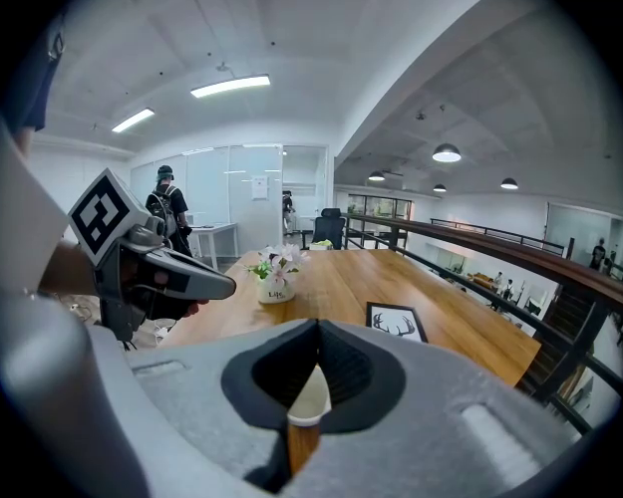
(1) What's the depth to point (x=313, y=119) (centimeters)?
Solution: 244.1 cm
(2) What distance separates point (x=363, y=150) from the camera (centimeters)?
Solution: 427.5 cm
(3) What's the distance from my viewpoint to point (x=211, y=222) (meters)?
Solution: 2.907 m
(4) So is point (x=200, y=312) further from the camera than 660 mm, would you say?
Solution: no
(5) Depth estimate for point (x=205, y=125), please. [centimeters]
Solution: 229.9 cm
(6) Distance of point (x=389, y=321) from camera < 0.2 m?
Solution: no
